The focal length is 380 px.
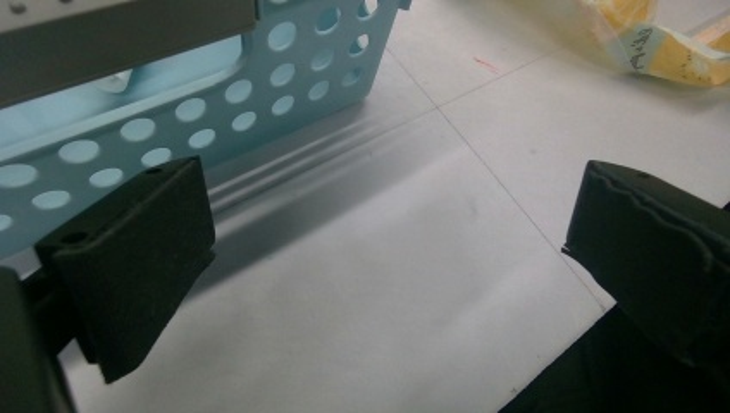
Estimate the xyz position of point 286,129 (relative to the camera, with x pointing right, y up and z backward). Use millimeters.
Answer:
(-32, 31, -151)

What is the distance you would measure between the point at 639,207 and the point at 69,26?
10.2 cm

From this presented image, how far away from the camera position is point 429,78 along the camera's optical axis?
18.0 centimetres

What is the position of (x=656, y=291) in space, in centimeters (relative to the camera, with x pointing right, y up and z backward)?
(5.2, -1.5, -6.6)

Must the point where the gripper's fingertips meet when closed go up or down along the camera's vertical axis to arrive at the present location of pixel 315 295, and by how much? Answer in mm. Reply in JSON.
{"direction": "down", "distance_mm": 35}

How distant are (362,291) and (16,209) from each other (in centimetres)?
10.3

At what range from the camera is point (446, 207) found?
151 millimetres

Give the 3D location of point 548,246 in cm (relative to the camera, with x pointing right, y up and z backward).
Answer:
(7.4, -1.6, -15.0)

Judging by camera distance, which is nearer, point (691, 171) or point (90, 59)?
point (90, 59)

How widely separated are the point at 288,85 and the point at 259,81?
1.3 centimetres

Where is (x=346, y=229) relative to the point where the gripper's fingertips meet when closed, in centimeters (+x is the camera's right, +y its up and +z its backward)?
(-1.2, -1.3, -3.3)

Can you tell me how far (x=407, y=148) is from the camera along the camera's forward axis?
16.0 centimetres

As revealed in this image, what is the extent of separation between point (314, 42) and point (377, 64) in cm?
4.0

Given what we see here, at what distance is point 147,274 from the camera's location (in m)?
0.066

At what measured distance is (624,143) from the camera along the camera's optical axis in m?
0.181

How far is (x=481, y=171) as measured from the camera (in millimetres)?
161

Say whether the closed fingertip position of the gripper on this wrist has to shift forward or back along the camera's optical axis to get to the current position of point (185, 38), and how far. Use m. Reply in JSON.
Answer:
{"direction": "back", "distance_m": 0.035}

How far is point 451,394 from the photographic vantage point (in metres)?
0.122

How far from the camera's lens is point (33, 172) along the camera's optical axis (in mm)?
95

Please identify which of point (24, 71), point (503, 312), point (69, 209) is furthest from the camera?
point (503, 312)

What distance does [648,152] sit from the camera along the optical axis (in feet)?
0.595

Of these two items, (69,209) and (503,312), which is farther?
(503,312)

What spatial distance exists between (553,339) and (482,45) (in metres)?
0.146

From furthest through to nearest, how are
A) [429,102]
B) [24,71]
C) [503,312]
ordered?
[429,102] > [503,312] > [24,71]

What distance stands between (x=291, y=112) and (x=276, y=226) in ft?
0.142

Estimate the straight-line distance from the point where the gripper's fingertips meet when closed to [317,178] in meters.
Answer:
0.047

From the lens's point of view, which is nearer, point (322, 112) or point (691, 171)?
point (322, 112)
